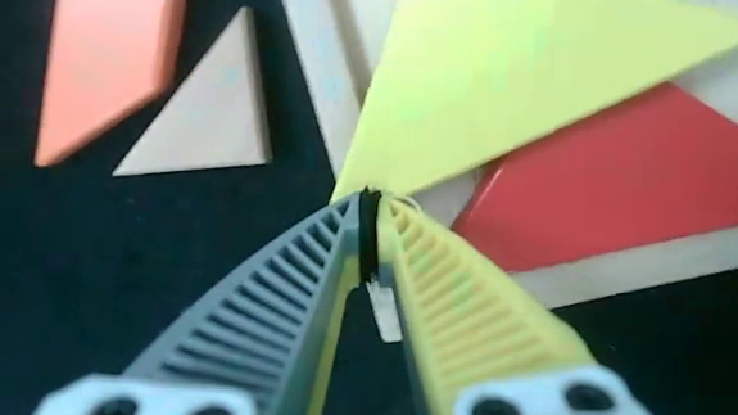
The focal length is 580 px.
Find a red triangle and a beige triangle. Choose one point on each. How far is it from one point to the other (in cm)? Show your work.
Red triangle: pixel (642, 174), depth ≈ 12.5 cm
Beige triangle: pixel (207, 109), depth ≈ 12.6 cm
Gap in the image plane ≈ 9.4 cm
Depth gap = 12.6 − 12.5 = 0.1 cm
Total distance = √(gap in the image plane² + depth gap²) = √(9.4² + 0.1²) = 9.4 cm
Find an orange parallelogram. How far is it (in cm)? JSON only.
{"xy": [117, 13], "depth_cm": 12.5}
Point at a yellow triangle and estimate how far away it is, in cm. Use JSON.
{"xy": [526, 71], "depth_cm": 11.9}
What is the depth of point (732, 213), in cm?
12.6
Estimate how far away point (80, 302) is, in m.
0.143
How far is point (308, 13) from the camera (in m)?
0.127
